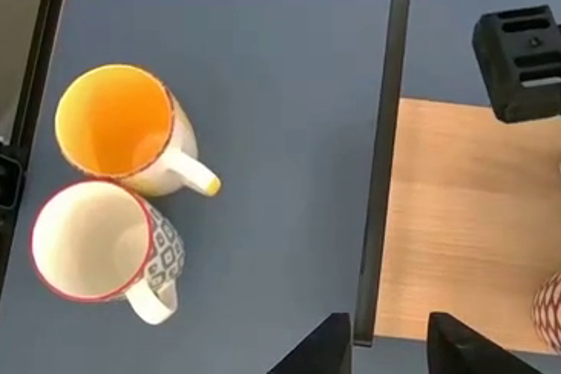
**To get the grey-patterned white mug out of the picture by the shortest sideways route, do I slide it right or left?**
left

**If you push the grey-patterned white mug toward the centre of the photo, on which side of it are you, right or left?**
left

